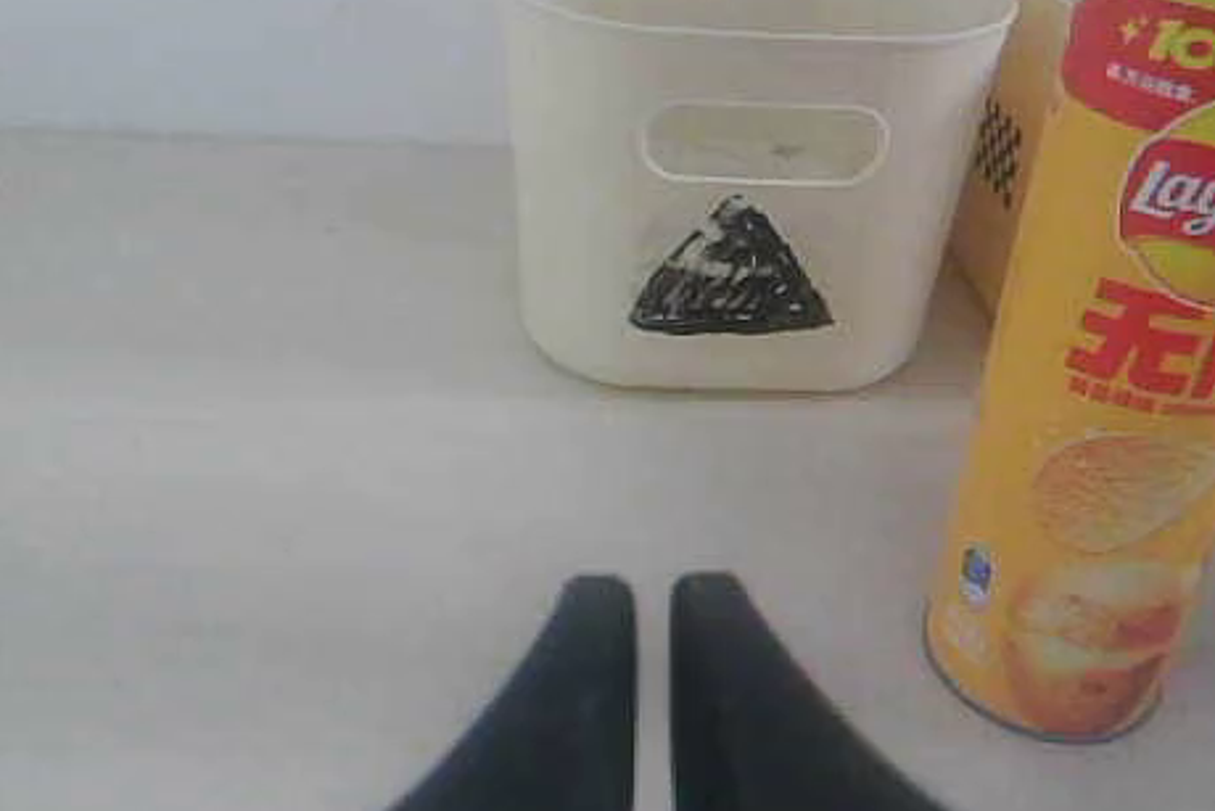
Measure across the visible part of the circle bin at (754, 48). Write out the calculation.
Real span ≈ 14.9 cm
Opposite edges: (510, 119), (967, 134)
Span in pixels = √((967 - 510)² + (134 - 119)²) = 457 px
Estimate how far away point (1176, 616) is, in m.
0.326
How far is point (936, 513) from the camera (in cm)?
42.7
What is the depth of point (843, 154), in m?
0.445
